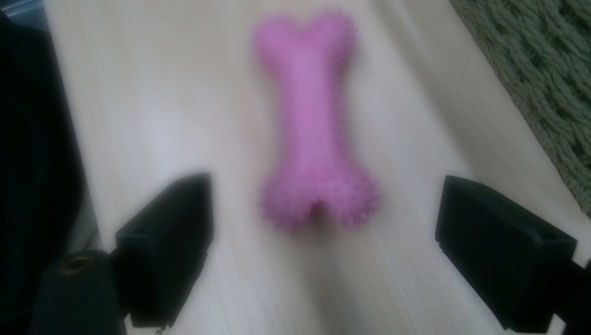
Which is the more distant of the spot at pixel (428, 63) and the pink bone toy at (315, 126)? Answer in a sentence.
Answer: Comparing how far the spot at pixel (428, 63) and the pink bone toy at (315, 126) are from the camera, the farther is the spot at pixel (428, 63).
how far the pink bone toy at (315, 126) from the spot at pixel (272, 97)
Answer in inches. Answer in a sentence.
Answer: The distance from the pink bone toy at (315, 126) to the spot at pixel (272, 97) is 2 inches.
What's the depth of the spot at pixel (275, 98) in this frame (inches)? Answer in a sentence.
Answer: The spot at pixel (275, 98) appears at a camera distance of 7 inches.
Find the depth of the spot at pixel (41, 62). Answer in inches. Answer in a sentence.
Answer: The distance between the lens and the spot at pixel (41, 62) is 11 inches.
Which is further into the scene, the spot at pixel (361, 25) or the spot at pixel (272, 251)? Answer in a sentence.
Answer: From the camera's viewpoint, the farther of the spot at pixel (361, 25) and the spot at pixel (272, 251) is the spot at pixel (361, 25).
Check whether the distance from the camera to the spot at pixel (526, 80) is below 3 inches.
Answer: no
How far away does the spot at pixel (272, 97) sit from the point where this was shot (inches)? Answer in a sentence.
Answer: From the lens, the spot at pixel (272, 97) is about 7 inches away.
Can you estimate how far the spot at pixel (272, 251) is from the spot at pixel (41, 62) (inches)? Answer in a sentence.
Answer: distance from the spot at pixel (41, 62) to the spot at pixel (272, 251) is roughly 12 inches
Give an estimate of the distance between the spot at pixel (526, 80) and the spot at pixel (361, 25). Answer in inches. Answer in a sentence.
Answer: A string stretched from the spot at pixel (526, 80) to the spot at pixel (361, 25) would measure 4 inches.
